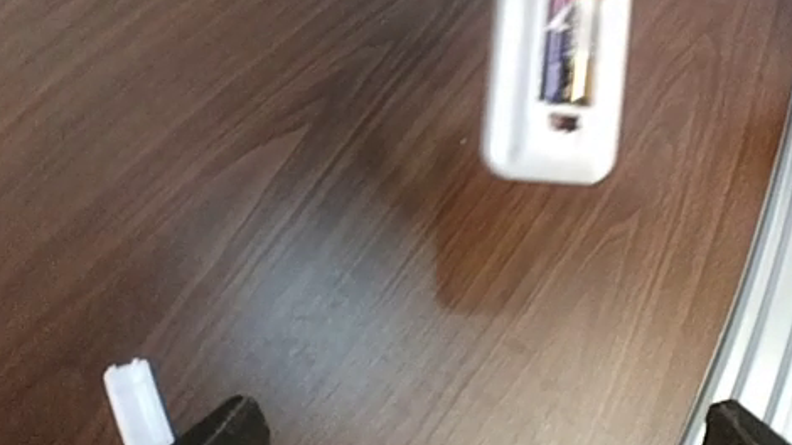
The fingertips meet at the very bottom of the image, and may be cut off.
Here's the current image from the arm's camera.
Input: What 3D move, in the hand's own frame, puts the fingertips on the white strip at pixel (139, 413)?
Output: It's 15.7cm left, 11.2cm down and 7.4cm forward.
